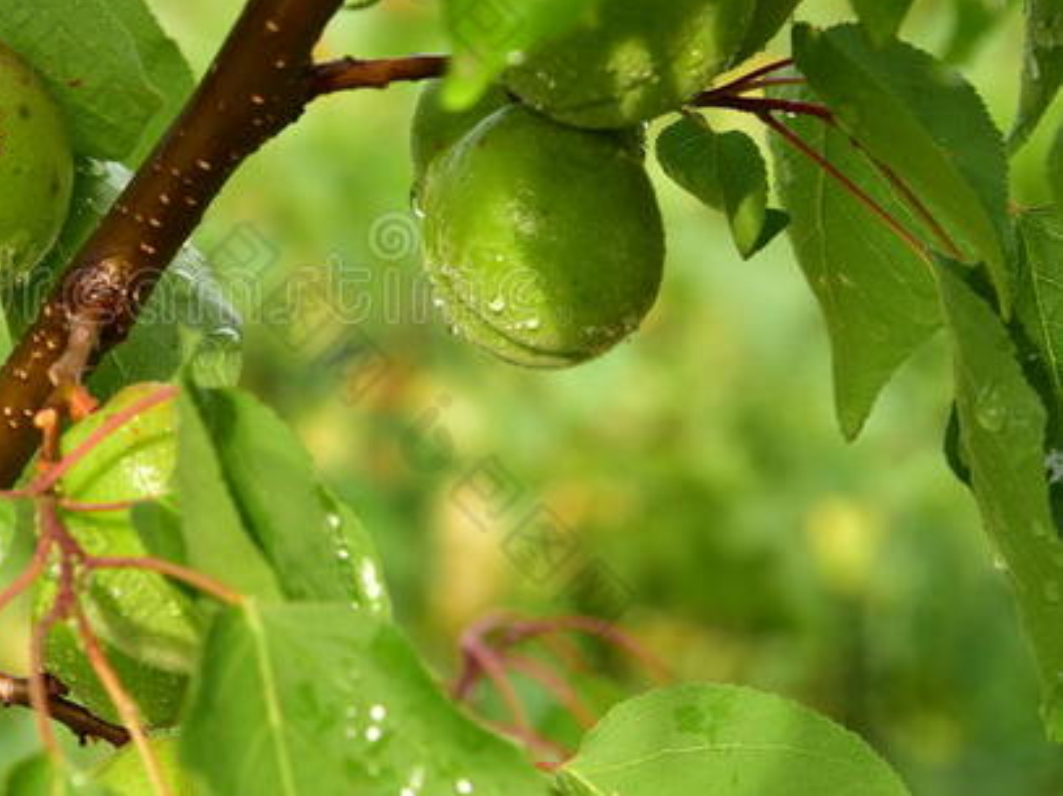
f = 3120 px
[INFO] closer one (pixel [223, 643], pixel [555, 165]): pixel [223, 643]
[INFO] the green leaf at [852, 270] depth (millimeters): 417
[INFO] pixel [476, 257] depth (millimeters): 420
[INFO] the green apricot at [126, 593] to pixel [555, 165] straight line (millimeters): 87
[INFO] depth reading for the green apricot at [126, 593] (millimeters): 372
